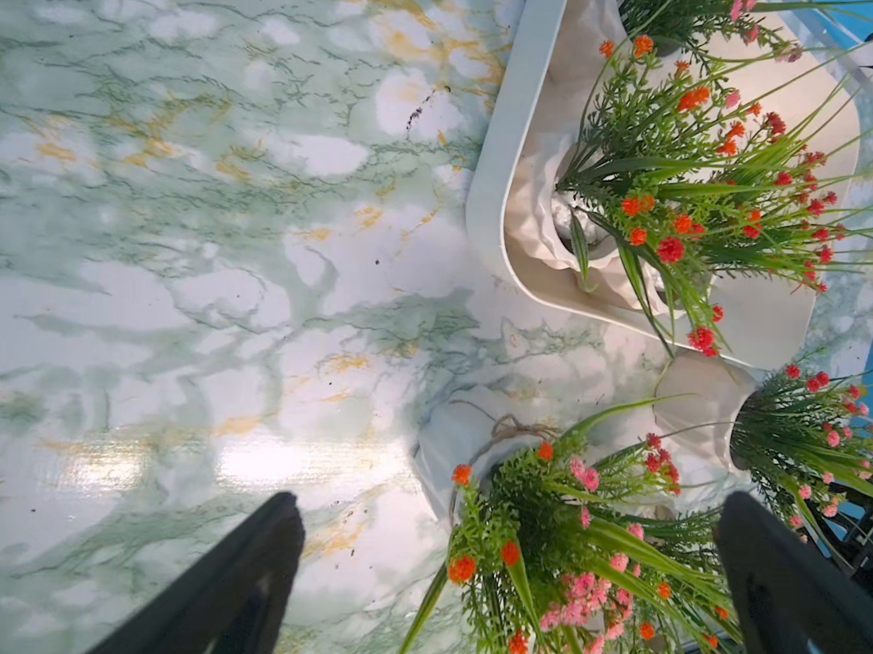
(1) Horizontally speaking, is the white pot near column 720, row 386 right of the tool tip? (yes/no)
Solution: yes
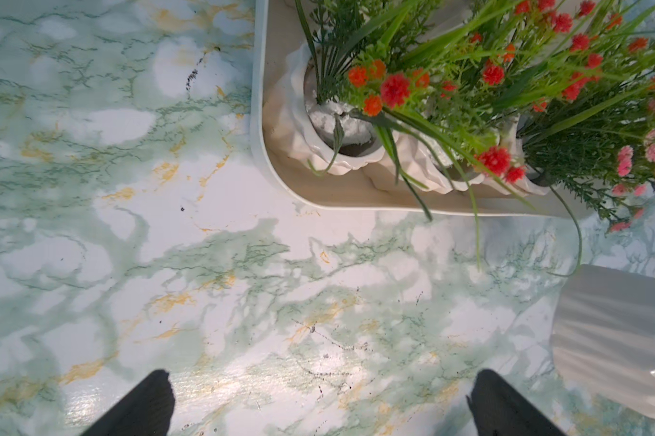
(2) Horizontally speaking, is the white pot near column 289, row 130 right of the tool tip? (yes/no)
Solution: no
